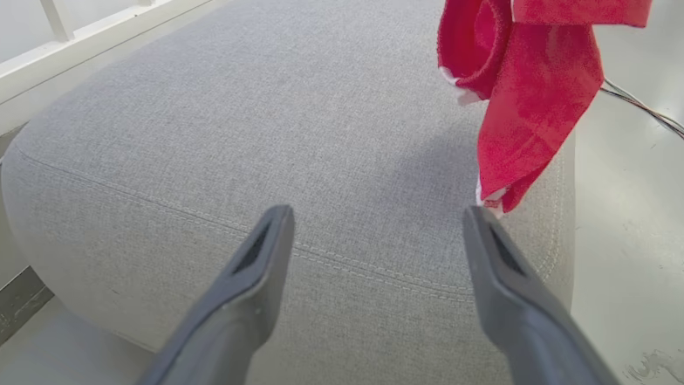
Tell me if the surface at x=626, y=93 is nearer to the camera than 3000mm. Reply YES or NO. YES
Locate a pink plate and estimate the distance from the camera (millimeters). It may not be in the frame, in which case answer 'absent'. absent
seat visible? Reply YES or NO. YES
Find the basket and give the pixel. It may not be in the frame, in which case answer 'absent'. absent
